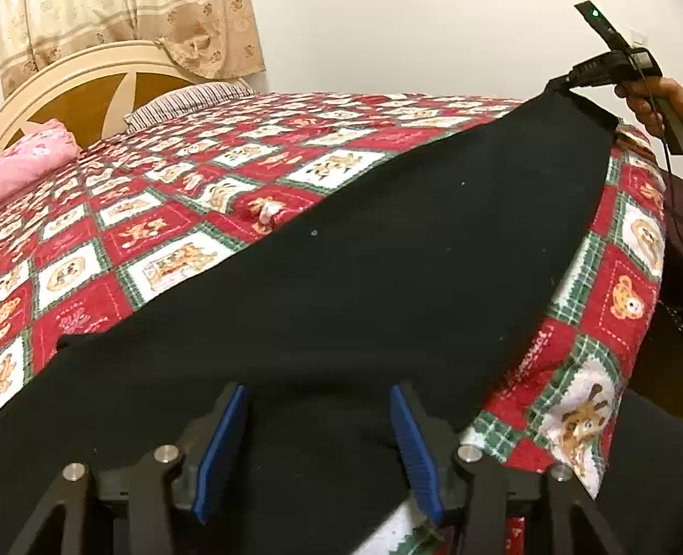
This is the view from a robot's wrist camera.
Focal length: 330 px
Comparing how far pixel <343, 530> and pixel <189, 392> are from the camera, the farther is pixel <189, 392>.
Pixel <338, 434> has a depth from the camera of 10 cm.
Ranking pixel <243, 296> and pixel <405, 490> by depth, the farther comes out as pixel <243, 296>.
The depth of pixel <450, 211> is 19 cm.
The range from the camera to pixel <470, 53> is 118 cm.
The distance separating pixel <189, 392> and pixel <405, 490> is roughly 9 cm.
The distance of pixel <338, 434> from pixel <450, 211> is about 15 cm.
